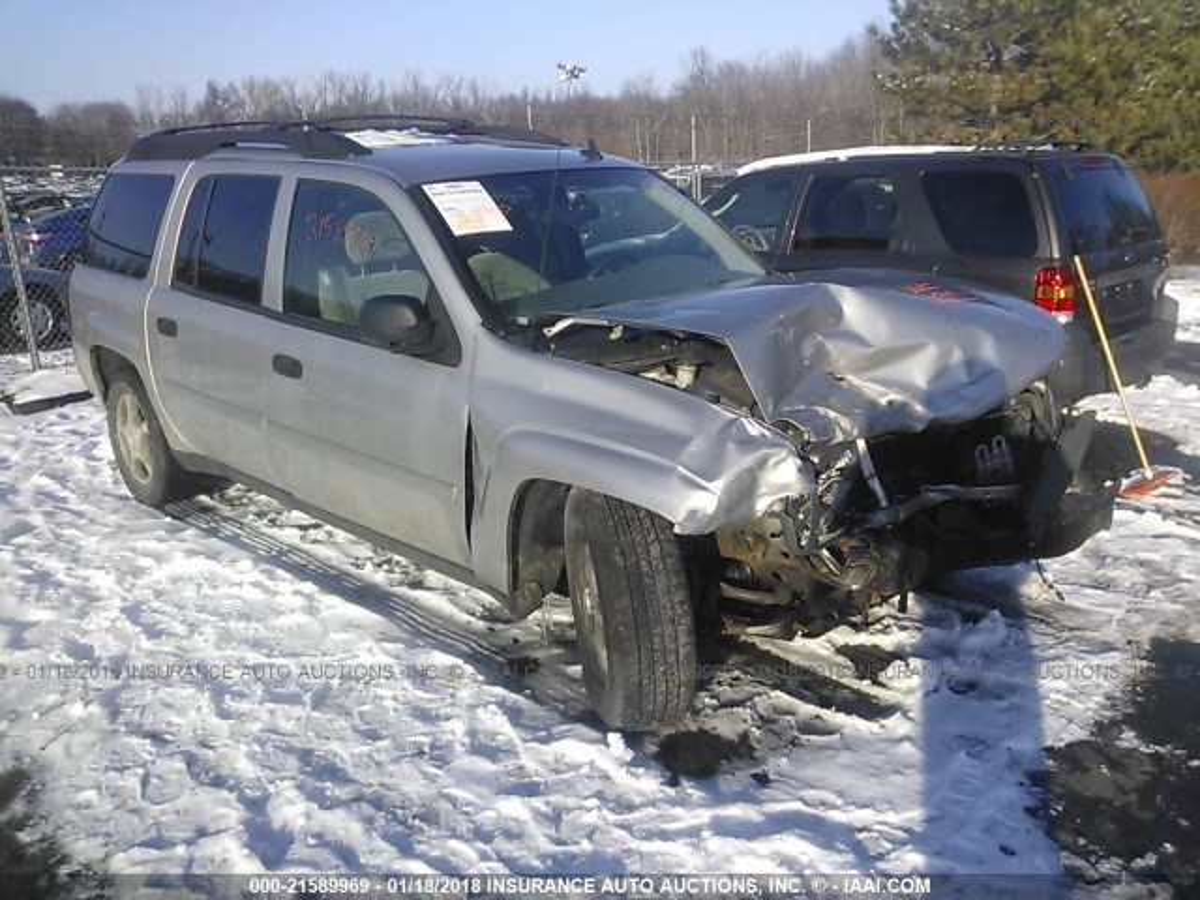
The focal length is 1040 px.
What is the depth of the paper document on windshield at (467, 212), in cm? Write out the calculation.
Edges: (421, 188), (513, 229)
Real size ≈ 38.9 cm
Apparent size = √((513 - 421)² + (229 - 188)²) = 101 px
Distance from the camera = focal length · real size / apparent size = 1040 · 38.9 / 101 = 400.6 cm
